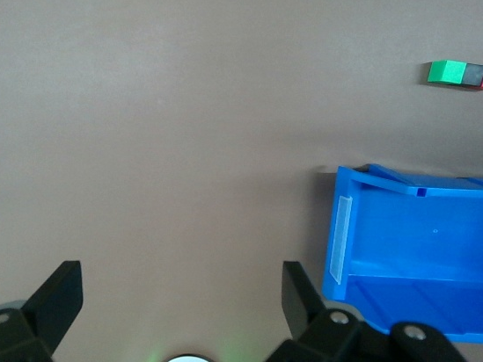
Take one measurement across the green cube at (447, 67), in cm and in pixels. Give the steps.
Physical size ≈ 3.4 cm
Edges: (446, 82), (448, 60)
Size in pixels = √((448 - 446)² + (82 - 60)²) = 22 px
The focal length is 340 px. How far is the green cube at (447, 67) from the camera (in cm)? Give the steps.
Depth = focal length × physical size / size in pixels = 340 × 3.4 / 22 = 52.5 cm
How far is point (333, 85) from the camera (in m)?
0.592
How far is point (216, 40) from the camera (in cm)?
58.3
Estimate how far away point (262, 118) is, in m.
0.606
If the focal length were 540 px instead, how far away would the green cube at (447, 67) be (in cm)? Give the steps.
Depth = focal length × physical size / size in pixels = 540 × 3.4 / 22 = 83.5 cm
